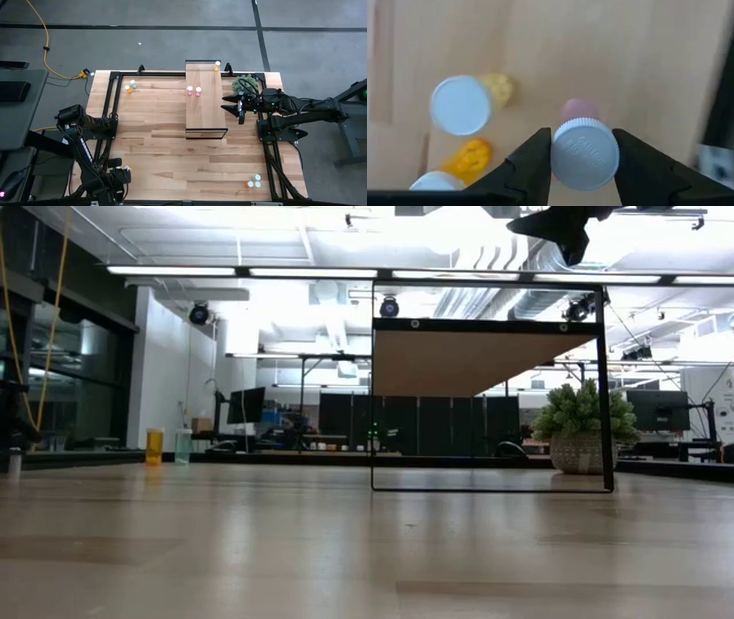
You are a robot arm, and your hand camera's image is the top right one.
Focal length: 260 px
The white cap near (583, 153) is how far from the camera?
approximately 9 cm

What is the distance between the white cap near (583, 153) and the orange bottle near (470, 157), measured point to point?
approximately 10 cm

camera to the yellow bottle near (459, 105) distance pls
approximately 11 cm

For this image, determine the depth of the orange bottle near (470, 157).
approximately 17 cm

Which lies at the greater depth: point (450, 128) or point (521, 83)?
point (521, 83)

